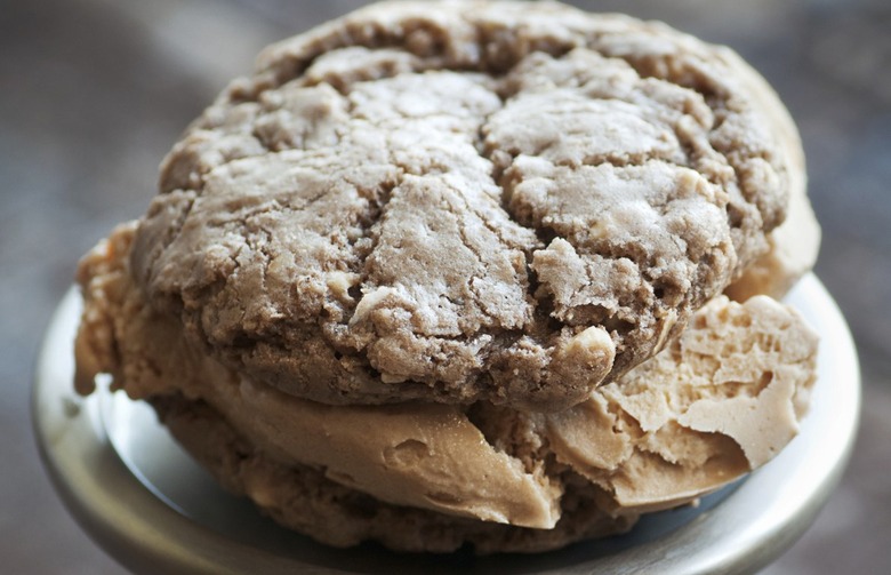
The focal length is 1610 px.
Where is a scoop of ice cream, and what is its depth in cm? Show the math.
Pixel: (495, 444)
Endpoints: (83, 375), (792, 432)
Apparent size = √((792 − 83)² + (432 − 375)²) = 711 px
Physical size ≈ 8.3 cm
Depth = focal length × physical size ÷ apparent size = 1610 × 8.3 ÷ 711 = 18.8 cm
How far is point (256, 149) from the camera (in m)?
0.202
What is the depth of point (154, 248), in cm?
19.6
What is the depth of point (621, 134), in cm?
19.2
